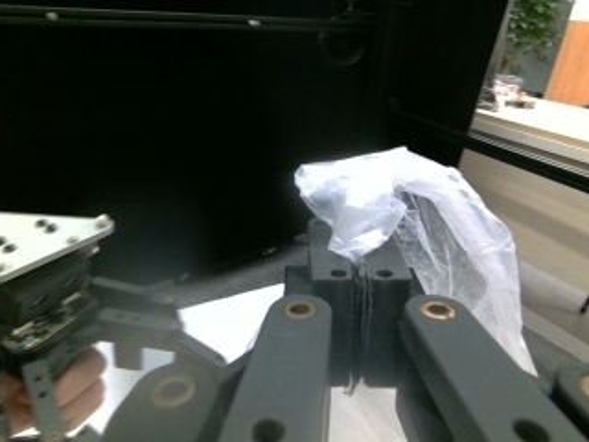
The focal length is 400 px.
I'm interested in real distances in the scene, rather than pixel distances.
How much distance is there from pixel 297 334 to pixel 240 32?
136.6 cm

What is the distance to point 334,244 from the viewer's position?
9.4 cm

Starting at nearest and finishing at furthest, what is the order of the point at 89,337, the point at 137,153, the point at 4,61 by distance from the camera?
1. the point at 89,337
2. the point at 4,61
3. the point at 137,153

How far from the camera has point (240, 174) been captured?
1468 mm

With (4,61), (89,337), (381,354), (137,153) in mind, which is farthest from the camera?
(137,153)

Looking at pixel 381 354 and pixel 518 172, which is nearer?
pixel 381 354

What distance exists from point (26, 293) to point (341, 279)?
0.18 meters

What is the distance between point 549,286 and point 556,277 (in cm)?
45.3

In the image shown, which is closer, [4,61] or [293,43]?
[4,61]

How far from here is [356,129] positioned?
65.28 inches

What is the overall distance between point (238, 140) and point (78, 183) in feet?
1.70

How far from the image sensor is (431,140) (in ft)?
4.69

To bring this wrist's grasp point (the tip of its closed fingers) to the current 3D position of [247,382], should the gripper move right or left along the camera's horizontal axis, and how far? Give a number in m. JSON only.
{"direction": "left", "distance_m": 0.019}

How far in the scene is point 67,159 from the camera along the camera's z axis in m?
1.16

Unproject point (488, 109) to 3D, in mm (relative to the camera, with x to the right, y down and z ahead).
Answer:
(821, -471, 1654)

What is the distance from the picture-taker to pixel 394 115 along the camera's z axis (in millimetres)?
1544

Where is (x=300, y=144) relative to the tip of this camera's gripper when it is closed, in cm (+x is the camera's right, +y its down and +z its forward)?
(1.4, -30.2, 143.9)

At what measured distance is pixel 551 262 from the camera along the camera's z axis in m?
1.42

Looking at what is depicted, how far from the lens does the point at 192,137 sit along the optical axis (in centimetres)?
132.0

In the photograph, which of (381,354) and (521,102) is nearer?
(381,354)

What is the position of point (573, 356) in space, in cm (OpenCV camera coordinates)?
(102.6, 49.8, 142.5)

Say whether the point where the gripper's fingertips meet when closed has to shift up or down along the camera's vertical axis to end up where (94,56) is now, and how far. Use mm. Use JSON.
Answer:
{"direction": "up", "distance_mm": 452}

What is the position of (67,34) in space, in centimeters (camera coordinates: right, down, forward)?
(-58.3, -48.1, 104.2)

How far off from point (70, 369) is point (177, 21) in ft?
3.71

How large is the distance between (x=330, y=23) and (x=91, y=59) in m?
0.79

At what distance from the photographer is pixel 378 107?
1.54 metres

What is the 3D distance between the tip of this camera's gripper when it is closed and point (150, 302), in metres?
0.19
